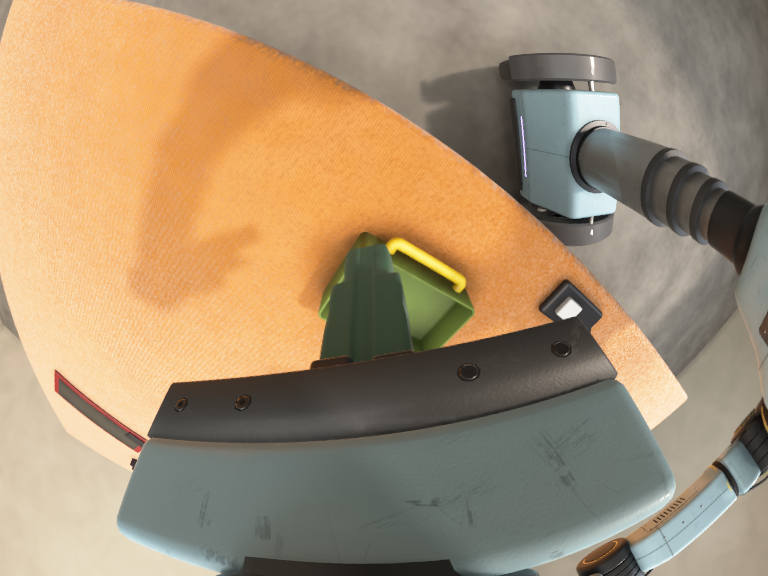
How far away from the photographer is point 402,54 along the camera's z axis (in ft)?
2.54

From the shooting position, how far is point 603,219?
73.4cm

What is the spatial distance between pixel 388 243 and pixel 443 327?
0.14 m

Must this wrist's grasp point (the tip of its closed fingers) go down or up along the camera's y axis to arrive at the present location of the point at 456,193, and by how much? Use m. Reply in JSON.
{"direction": "up", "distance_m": 0.086}

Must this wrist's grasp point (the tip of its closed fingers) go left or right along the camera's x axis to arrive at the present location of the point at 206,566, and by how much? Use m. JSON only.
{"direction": "left", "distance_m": 0.025}

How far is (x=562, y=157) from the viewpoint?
651 millimetres

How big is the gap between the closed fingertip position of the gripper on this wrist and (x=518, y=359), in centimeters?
10.3

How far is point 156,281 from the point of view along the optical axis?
0.35m

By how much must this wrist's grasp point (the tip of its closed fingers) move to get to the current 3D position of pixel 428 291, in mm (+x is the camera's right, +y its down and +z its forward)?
(60, 16, 218)

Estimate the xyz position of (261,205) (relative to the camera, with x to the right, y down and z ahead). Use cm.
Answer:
(-13.0, -8.8, 30.5)

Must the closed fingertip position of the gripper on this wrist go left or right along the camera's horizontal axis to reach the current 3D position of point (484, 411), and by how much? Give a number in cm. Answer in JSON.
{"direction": "right", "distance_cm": 2.4}

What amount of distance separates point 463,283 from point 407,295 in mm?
73

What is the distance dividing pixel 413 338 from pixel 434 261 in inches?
5.19

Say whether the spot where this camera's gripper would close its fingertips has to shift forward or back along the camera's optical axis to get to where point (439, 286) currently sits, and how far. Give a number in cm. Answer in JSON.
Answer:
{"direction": "forward", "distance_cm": 17.1}

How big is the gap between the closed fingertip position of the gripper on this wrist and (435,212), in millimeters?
188

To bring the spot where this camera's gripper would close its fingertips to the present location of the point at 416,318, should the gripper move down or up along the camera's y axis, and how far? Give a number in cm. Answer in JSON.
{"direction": "down", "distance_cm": 5.1}

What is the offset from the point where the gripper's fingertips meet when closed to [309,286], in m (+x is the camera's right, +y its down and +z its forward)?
(-0.083, 0.010, 0.212)

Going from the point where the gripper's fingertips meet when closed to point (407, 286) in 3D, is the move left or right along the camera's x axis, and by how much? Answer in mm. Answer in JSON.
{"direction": "right", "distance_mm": 34}

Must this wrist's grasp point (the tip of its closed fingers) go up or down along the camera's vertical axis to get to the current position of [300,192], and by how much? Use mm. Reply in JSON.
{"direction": "up", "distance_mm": 86}

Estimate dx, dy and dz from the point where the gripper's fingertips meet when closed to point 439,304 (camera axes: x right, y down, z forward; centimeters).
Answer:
(7.5, 3.2, 22.9)
